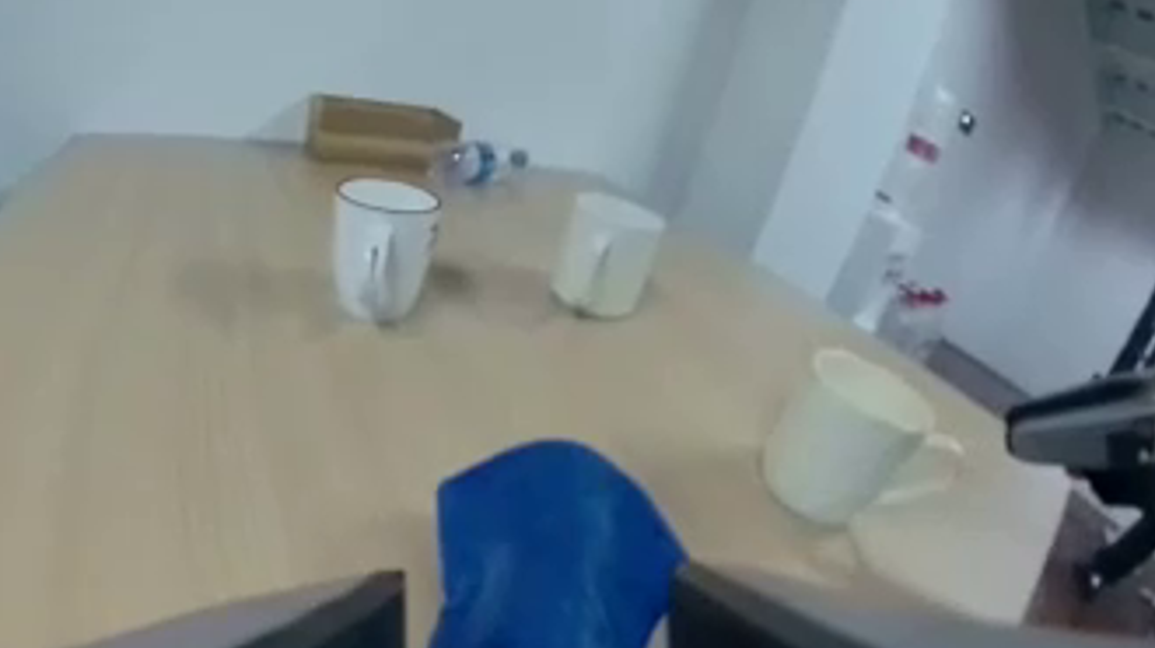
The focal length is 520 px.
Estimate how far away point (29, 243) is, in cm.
36.3
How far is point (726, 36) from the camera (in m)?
1.108
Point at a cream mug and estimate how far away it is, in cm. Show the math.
Pixel: (607, 257)
Edge pixels: (565, 244), (648, 271)
Size in pixels = sqrt((648 - 565)^2 + (271 - 244)^2) = 87 px
Real size: about 8.1 cm
Distance from the camera = focal length * real size / size in pixels = 520 * 8.1 / 87 = 48.4 cm
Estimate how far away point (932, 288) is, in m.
2.534
